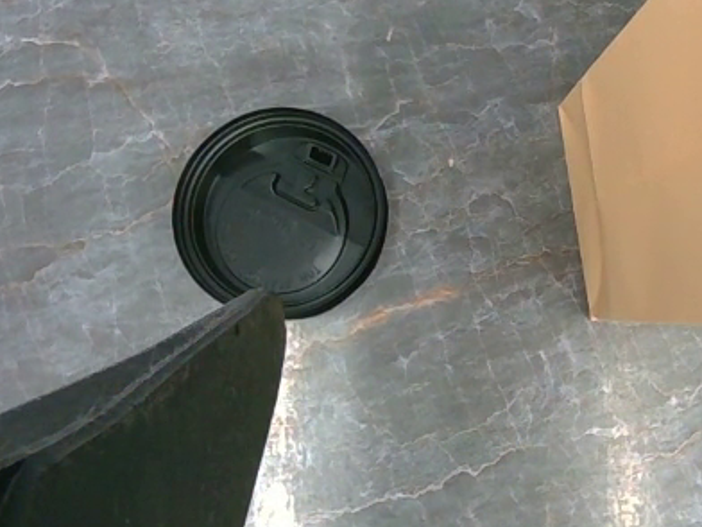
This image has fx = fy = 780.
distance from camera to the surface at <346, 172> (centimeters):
35.9
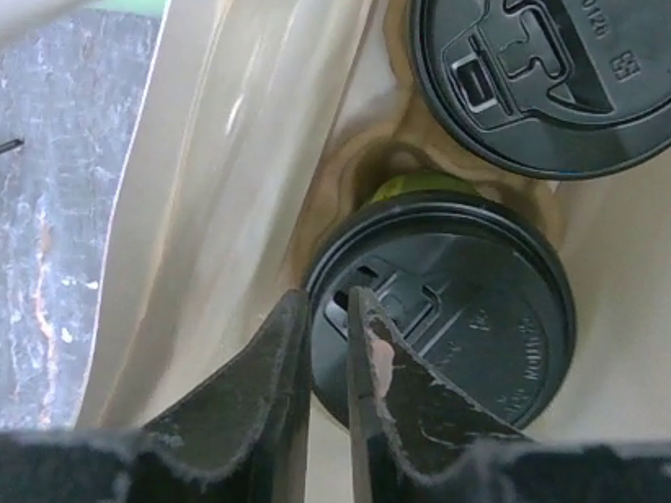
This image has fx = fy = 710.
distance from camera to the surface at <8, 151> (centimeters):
48.0
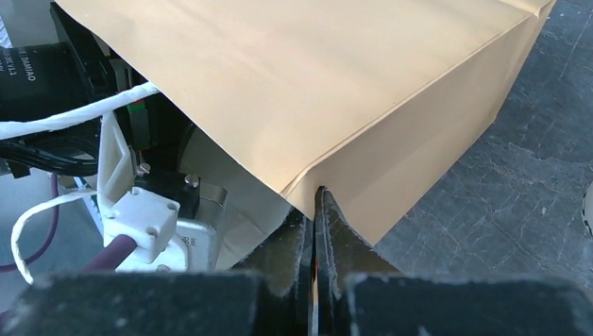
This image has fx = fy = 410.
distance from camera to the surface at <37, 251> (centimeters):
53.0
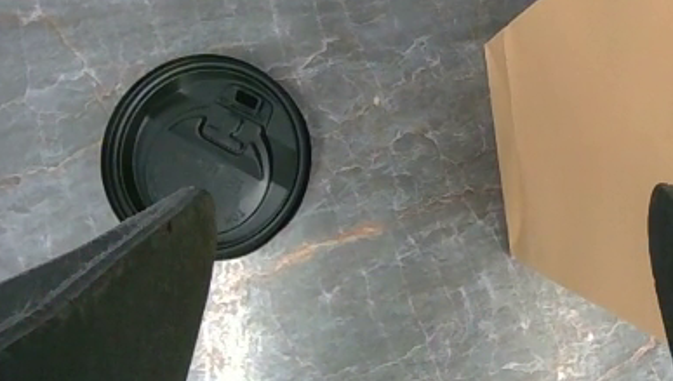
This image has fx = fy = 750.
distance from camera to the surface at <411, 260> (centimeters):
38.2
